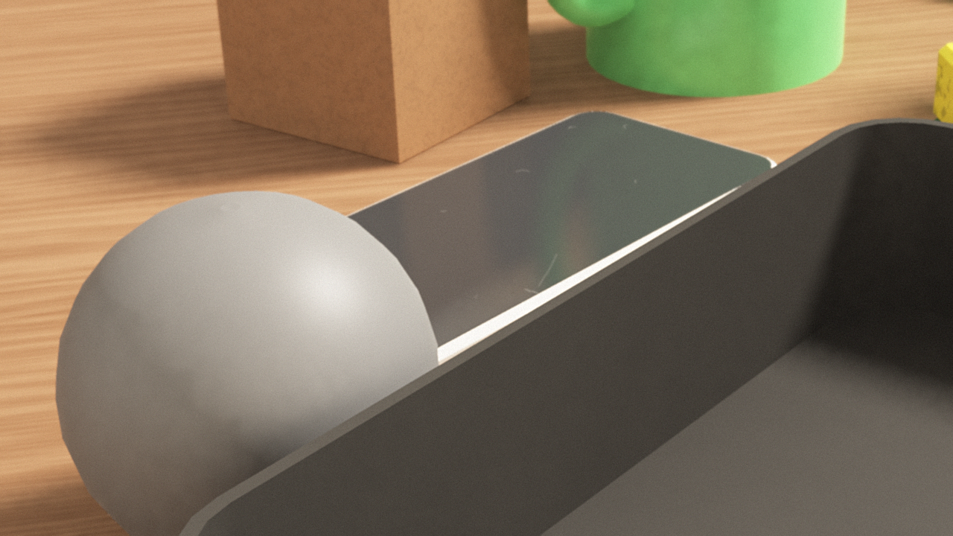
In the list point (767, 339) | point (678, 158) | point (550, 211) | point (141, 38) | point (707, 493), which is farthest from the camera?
point (141, 38)

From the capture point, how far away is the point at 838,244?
363 millimetres

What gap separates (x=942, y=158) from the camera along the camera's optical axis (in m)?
0.355

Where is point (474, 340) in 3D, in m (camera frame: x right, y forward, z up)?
(0.000, 0.361, -0.016)

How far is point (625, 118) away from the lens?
46.9 cm

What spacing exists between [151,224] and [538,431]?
75 mm

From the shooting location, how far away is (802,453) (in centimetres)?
32.3

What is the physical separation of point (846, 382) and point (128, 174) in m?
0.218

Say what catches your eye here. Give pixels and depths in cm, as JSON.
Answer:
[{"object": "ball", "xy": [228, 349], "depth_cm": 26.3}]

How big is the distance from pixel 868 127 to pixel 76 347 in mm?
173

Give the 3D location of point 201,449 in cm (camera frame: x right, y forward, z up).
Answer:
(-4.3, 26.4, -2.8)

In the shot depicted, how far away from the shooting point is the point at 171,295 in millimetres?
268

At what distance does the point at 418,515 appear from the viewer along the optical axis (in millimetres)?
273

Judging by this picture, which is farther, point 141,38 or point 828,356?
point 141,38

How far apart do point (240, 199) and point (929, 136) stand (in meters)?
0.153

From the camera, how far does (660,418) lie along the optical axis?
324mm

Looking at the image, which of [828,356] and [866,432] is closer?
[866,432]

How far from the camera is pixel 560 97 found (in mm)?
510
